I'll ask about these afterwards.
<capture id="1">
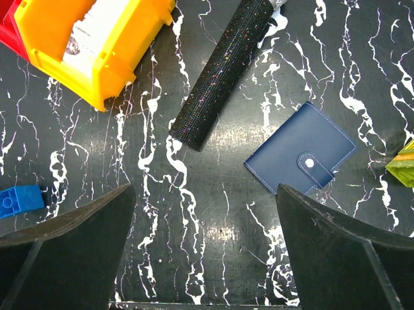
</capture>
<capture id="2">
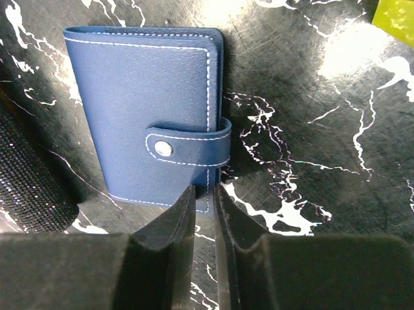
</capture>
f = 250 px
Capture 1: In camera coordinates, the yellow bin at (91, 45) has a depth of 12.9 inches.
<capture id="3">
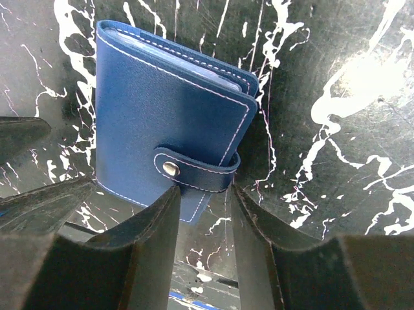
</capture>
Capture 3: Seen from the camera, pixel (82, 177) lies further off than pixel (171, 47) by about 1.1 inches.
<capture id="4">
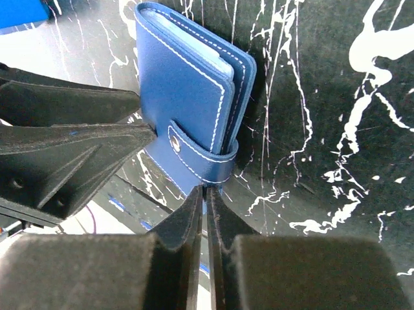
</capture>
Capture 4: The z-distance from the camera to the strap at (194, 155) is 5.2 inches.
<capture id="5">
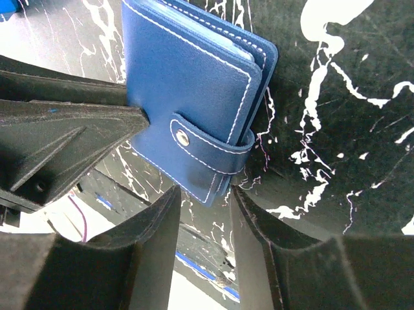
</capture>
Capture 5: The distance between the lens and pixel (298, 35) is 3.5 inches.
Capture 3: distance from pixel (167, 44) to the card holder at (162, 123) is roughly 1.4 inches
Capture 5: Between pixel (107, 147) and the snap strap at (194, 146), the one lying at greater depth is pixel (107, 147).
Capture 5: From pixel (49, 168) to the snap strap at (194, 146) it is 3.3 inches.
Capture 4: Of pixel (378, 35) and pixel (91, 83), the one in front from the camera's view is pixel (378, 35).
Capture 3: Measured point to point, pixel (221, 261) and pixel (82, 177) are 5.3 inches apart.
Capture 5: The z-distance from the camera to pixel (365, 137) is 3.7 inches.
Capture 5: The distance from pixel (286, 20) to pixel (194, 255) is 9.8 inches.
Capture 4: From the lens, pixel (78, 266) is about 1.2 inches away.
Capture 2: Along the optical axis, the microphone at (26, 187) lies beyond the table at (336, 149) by 1.7 inches.
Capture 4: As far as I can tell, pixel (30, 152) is 5.1 inches from the camera.
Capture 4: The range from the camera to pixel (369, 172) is 4.3 inches.
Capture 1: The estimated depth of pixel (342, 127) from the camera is 11.7 inches.
